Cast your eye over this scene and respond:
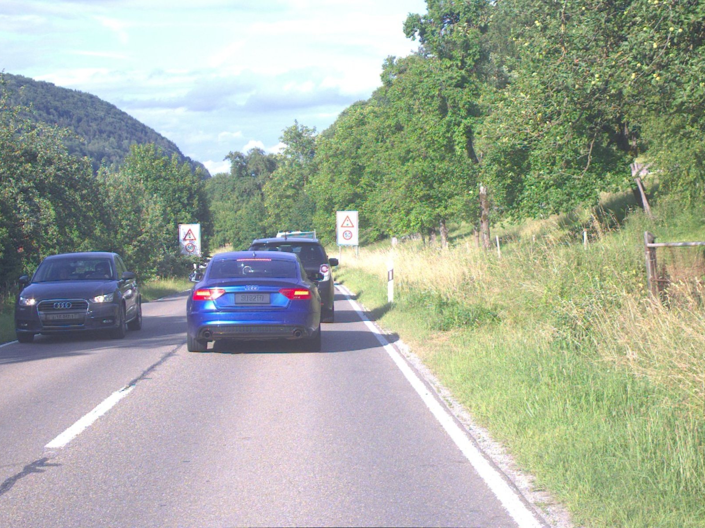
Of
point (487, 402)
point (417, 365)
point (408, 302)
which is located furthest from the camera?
point (408, 302)

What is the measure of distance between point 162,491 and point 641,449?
2.97 meters

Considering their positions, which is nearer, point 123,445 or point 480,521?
point 480,521

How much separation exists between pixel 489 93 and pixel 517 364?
113 feet

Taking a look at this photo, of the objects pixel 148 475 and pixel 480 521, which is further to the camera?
pixel 148 475

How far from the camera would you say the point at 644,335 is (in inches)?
623

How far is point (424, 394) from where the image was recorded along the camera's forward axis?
1509 centimetres

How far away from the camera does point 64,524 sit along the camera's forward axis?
8.09 m

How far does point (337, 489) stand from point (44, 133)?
38.8 meters

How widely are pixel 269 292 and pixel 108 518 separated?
11551mm

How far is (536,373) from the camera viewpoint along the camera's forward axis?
14.5 meters

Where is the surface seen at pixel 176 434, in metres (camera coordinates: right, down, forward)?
(-1.39, 1.34, 11.90)

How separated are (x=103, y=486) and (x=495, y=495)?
2423mm

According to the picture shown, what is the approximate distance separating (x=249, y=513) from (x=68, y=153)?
37.7 m

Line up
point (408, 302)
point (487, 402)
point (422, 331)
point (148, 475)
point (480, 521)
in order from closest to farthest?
point (480, 521) < point (148, 475) < point (487, 402) < point (422, 331) < point (408, 302)

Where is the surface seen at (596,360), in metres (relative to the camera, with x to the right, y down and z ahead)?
(2.36, 0.93, 14.62)

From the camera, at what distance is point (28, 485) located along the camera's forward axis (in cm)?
935

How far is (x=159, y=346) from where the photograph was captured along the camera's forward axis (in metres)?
21.8

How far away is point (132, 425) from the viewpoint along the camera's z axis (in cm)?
1245

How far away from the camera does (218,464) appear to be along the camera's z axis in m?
10.3

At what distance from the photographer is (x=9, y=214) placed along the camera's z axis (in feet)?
124

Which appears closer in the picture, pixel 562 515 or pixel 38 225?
pixel 562 515

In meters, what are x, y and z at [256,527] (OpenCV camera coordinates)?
(-0.51, 1.38, 7.95)
